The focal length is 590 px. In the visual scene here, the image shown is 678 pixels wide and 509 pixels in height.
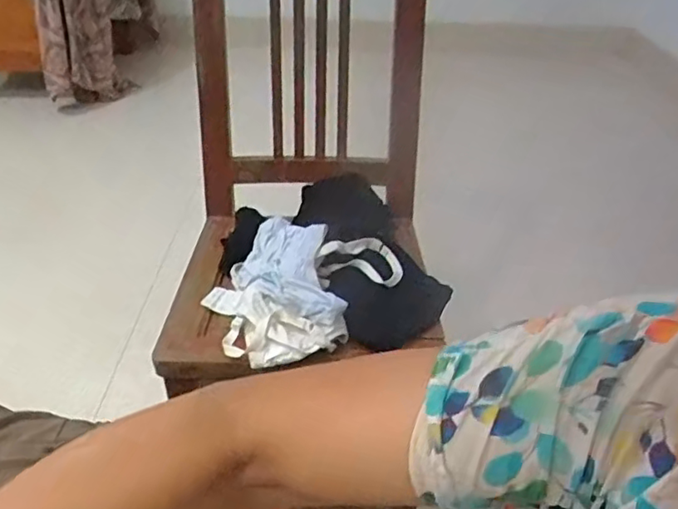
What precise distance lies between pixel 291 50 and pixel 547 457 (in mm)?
779

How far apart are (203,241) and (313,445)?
719mm

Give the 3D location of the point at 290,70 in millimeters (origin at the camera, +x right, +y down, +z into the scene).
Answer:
(-75, -285, 911)

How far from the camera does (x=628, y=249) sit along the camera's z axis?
1.379 metres

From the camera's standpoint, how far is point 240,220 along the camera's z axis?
0.976 meters

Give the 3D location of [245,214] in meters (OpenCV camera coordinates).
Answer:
(-0.155, -0.066, 0.976)

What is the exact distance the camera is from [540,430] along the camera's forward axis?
0.245m

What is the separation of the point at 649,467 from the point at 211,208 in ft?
2.785

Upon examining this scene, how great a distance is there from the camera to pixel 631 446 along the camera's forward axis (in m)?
0.228

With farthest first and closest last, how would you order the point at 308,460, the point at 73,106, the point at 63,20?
the point at 73,106 → the point at 63,20 → the point at 308,460

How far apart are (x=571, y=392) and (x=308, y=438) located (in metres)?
0.129

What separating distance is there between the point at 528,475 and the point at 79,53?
238.5 cm

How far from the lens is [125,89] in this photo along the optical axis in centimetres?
260.2

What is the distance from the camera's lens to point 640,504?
0.728 feet

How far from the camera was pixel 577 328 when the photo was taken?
252 mm

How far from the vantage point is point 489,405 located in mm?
255

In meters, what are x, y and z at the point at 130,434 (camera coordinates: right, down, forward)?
(-0.092, 0.079, 0.259)

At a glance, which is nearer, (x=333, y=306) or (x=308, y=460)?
(x=308, y=460)

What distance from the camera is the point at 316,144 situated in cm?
97.8

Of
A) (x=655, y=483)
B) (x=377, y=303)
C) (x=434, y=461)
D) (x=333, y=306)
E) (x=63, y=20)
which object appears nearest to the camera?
(x=655, y=483)

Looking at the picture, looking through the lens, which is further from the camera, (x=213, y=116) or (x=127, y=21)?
(x=127, y=21)

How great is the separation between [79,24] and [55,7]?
0.106 metres

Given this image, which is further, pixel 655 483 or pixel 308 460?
pixel 308 460
